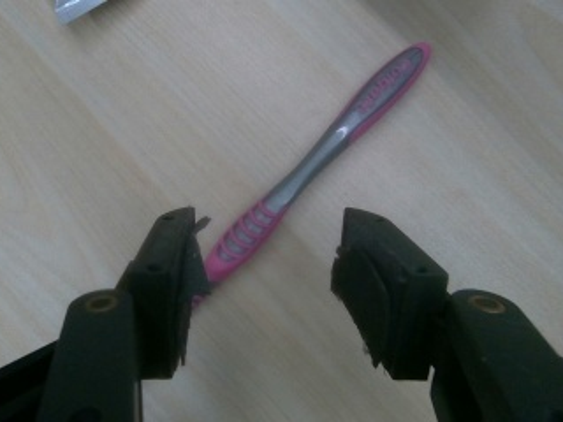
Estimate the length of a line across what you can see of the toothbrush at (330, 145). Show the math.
True size ≈ 11.8 cm
Edges: (208, 276), (425, 44)
Size in pixels = √((425 - 208)² + (276 - 44)²) = 318 px
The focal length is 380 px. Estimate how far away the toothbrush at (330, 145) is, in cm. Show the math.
Distance = focal length × true size / size in pixels = 380 × 11.8 / 318 = 14.1 cm
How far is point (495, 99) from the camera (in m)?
0.141
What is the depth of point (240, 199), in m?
0.149
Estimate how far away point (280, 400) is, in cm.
14.6
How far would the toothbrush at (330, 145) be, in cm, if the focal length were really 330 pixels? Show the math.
Distance = focal length × true size / size in pixels = 330 × 11.8 / 318 = 12.2 cm
